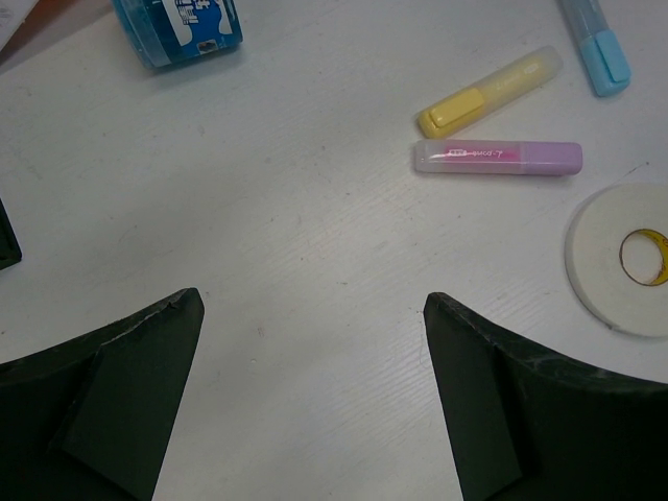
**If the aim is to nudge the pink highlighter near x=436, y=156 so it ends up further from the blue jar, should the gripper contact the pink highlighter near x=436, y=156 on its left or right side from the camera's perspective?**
Left

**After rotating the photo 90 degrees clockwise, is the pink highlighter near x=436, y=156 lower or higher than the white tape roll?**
Higher

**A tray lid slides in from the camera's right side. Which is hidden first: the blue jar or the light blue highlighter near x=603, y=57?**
The light blue highlighter

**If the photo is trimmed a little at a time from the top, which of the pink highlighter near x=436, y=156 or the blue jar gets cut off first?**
The blue jar

